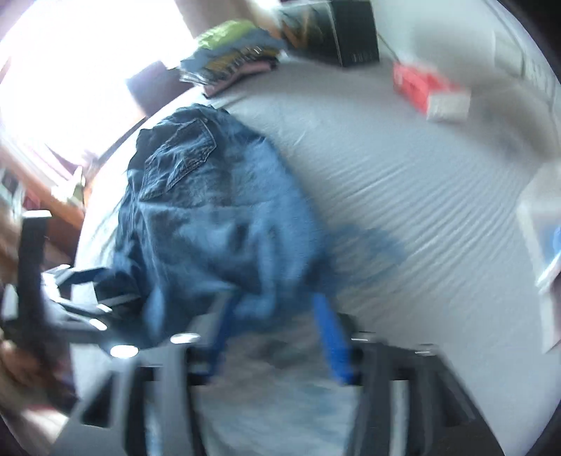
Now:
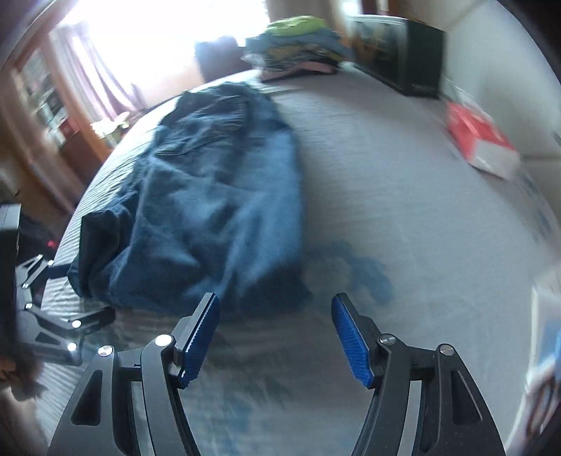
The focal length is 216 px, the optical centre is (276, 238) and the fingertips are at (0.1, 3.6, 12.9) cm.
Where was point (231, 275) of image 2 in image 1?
[273, 284]
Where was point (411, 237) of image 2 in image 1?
[402, 198]
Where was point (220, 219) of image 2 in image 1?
[238, 239]
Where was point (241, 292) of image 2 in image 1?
[289, 294]
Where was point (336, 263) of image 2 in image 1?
[351, 242]
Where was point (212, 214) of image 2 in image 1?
[228, 237]
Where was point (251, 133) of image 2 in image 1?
[226, 151]
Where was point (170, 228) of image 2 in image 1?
[192, 263]
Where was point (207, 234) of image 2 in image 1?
[231, 257]
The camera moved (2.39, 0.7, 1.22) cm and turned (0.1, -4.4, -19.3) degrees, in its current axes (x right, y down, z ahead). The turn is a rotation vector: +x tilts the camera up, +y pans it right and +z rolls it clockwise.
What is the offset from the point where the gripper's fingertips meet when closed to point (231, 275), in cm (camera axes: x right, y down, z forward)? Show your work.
In image 1: (273, 284)
Lens distortion: small
With the camera's turn undone = (273, 284) rotated by (-0.1, 4.4, 19.3) degrees = (274, 284)
Disparity in x = 274 − 231 = 43 px
Pixels from centre = 274 − 276 = -2 px
Depth = (focal length × move right − pixels from centre × move ahead) / disparity = (216 × 2.39 − (-2) × 1.22) / 43 = (516.24 − (-2.44)) / 43 = 518.68 / 43 = 12.1 cm
Right of the camera = (x − centre x) × depth / focal length = (231 − 276) × 12.1 / 216 = -2.5 cm
Down from the camera = (y − centre y) × depth / focal length = (275 − 238) × 12.1 / 216 = 2.1 cm
From the fingertips = (right, down, depth) − fingertips = (-2.5, 2.1, 12.1) − (0.1, 3.6, 12.9) = (-2.6, -1.5, -0.8) cm
Between the fingers? maybe
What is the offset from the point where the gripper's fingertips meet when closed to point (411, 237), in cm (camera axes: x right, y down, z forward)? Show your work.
In image 1: (402, 198)
Lens distortion: too large to triangulate
Depth ≈ 14.0 cm
Right of the camera ≈ 10.1 cm
Down from the camera ≈ -0.1 cm
From the fingertips = (right, down, depth) − fingertips = (10.1, -0.1, 14.0) − (0.1, 3.6, 12.9) = (10.0, -3.7, 1.1) cm
Between the fingers? no
